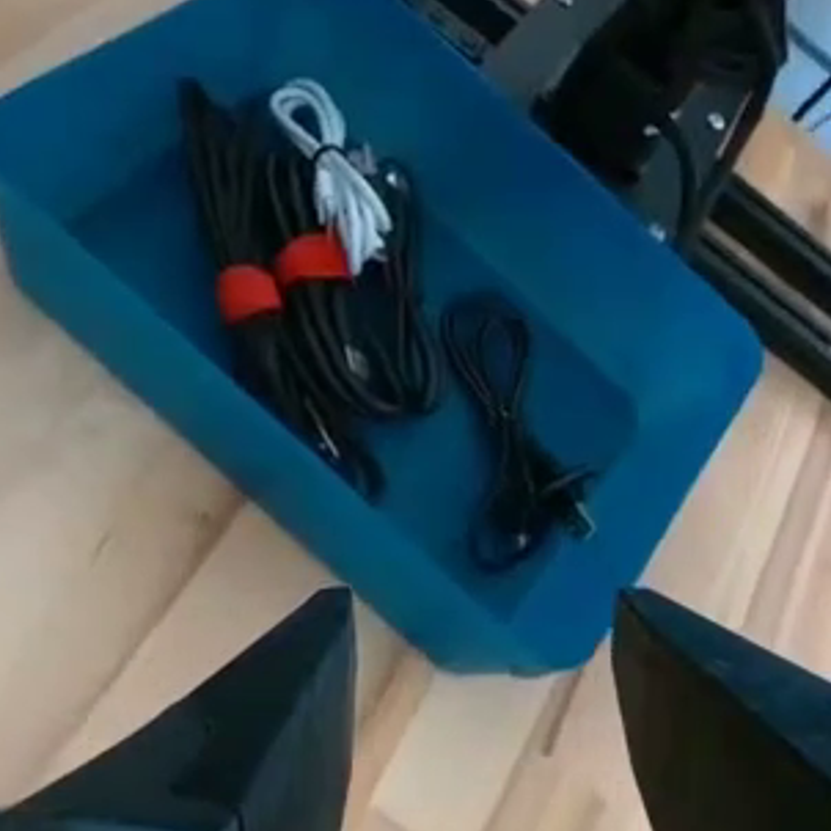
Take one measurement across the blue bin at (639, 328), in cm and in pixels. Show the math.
Actual span ≈ 25.6 cm
Edges: (103, 46), (657, 545)
Span in the image = √((657 − 103)² + (545 − 46)²) = 746 px
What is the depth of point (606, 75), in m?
0.407
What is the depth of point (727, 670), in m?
0.081
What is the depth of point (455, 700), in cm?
33.2
